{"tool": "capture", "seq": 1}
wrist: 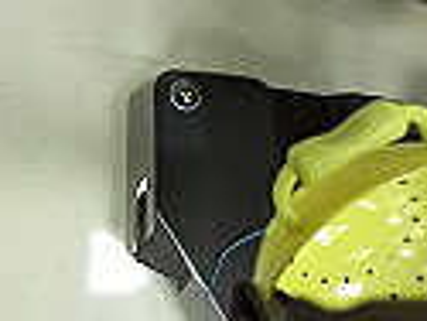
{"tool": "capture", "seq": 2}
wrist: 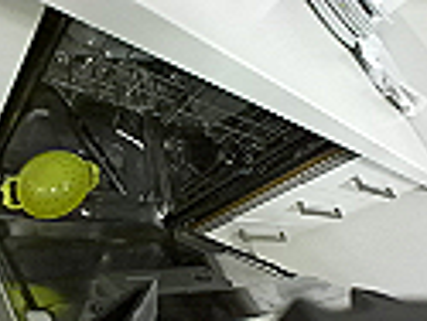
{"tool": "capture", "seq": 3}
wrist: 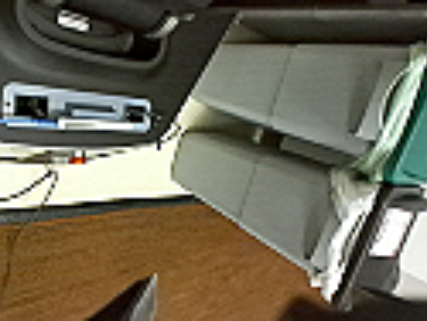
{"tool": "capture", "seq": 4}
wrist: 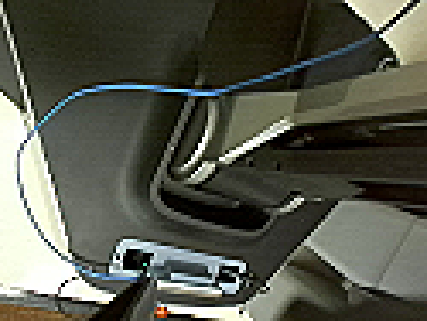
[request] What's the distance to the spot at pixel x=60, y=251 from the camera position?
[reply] 373 mm.
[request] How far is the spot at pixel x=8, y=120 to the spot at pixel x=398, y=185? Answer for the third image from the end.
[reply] 1004 mm.
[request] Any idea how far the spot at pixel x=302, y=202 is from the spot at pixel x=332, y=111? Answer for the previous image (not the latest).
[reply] 232 mm.
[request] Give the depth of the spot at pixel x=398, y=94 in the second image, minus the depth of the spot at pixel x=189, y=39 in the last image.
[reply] 559 mm.
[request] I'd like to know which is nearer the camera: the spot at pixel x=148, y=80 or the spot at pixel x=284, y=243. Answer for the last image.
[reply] The spot at pixel x=148, y=80.
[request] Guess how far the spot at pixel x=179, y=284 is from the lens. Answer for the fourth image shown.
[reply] 410 mm.
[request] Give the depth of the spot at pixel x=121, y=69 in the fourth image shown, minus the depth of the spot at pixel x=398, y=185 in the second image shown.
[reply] -594 mm.
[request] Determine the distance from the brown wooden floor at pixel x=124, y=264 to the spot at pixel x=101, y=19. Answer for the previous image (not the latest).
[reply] 901 mm.
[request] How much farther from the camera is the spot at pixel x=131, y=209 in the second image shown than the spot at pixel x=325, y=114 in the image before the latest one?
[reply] 259 mm.
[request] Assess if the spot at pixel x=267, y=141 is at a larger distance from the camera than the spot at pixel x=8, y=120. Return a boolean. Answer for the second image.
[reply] True
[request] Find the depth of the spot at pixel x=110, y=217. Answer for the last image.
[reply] 383 mm.
